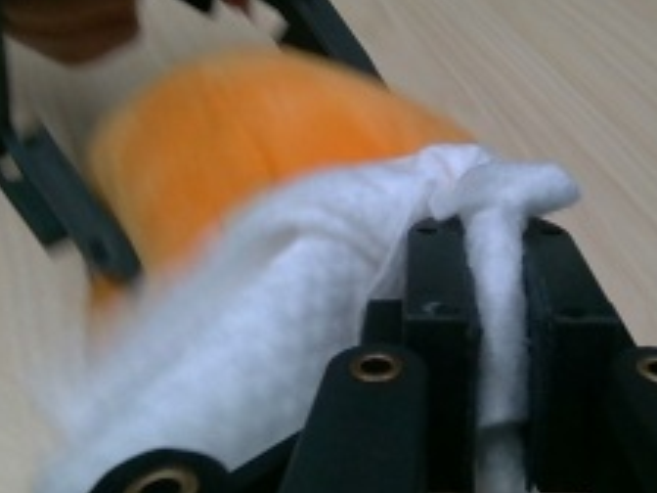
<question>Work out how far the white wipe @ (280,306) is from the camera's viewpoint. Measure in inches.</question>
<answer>Depth: 4 in.</answer>
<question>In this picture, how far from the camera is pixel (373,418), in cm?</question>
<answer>Roughly 6 cm.</answer>
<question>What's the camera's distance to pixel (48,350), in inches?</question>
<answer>Depth: 9 in.</answer>
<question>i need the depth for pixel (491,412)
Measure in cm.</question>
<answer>Maybe 8 cm.</answer>
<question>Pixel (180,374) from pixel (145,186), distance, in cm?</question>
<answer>Around 5 cm, point to point.</answer>
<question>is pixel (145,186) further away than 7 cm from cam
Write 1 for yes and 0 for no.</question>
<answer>1</answer>
